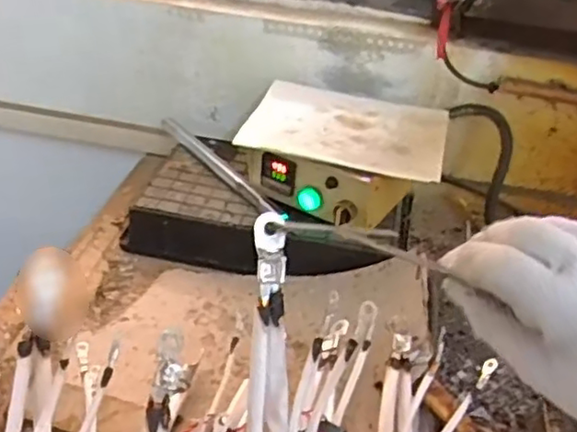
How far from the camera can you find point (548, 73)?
92.6 cm

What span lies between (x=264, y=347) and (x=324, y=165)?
37.1 cm

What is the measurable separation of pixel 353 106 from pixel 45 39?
19.85 inches

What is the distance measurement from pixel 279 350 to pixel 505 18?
2.206ft

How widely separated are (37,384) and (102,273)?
13.02 inches

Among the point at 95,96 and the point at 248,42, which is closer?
the point at 248,42

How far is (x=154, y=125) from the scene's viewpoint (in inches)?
42.71

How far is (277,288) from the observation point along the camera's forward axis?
453mm

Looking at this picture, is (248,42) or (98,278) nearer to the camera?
(98,278)

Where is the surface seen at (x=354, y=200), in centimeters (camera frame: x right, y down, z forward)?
(8.1, -1.9, 78.7)

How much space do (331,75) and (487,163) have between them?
0.912ft

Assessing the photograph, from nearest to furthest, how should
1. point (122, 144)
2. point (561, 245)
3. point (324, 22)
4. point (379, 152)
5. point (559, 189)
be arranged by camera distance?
point (561, 245) → point (379, 152) → point (324, 22) → point (559, 189) → point (122, 144)

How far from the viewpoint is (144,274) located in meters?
0.825

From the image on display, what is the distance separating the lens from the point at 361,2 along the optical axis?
0.966 metres

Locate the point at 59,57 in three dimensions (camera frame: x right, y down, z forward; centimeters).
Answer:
(-36.7, -25.5, 105.0)

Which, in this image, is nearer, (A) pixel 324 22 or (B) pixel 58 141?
(A) pixel 324 22

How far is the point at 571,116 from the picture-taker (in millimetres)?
899

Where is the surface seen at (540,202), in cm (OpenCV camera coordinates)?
(39.8, -2.1, 99.9)

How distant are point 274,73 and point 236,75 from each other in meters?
0.063

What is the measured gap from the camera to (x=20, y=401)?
501 millimetres

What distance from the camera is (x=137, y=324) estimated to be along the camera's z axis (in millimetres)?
745

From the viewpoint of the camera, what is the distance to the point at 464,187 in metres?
1.008

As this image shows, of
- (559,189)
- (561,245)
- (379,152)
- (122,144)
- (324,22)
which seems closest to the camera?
(561,245)
